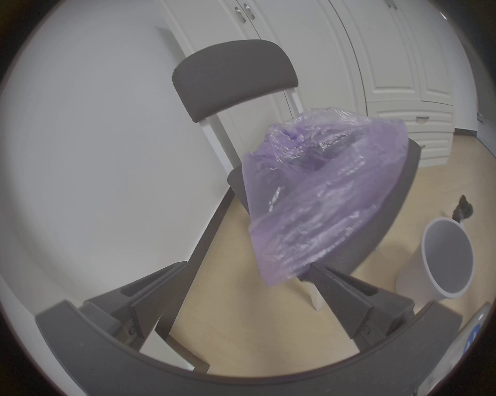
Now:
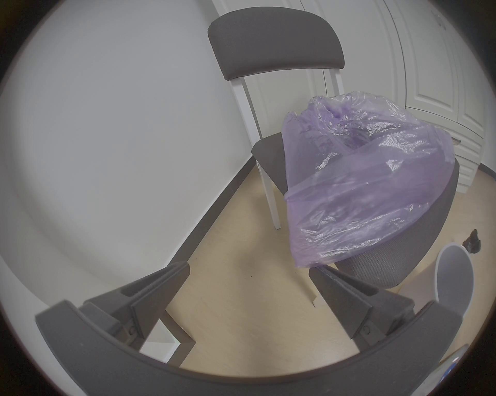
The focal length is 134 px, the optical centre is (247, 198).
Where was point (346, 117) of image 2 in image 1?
[301, 137]
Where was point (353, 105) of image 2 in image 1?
[306, 123]
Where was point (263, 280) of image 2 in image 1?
[263, 295]
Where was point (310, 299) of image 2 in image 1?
[310, 304]
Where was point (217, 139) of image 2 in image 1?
[199, 169]
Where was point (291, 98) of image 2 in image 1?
[259, 121]
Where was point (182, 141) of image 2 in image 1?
[167, 176]
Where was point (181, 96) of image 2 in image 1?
[160, 135]
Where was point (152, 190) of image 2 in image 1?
[145, 226]
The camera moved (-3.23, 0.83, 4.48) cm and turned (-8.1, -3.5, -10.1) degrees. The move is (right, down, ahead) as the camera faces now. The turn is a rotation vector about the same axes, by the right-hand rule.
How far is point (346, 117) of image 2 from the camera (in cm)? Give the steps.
Match in image 1: (301, 137)
Lens distortion: too large to triangulate
Depth ~ 20.3 cm
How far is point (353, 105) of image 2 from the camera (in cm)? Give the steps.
Match in image 1: (306, 123)
Lens distortion: too large to triangulate
Depth ~ 19.7 cm
